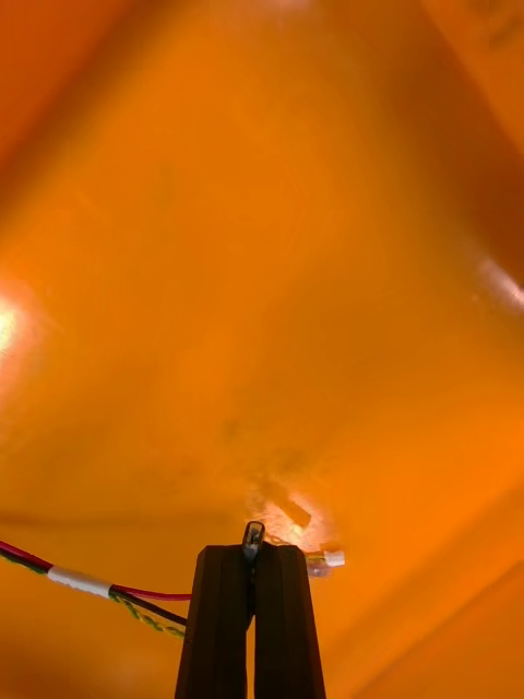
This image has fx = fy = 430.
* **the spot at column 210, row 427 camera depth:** 160 millimetres.
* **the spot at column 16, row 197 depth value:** 127 millimetres.
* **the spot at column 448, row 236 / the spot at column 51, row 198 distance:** 131 millimetres.
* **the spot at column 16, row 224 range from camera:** 129 millimetres.
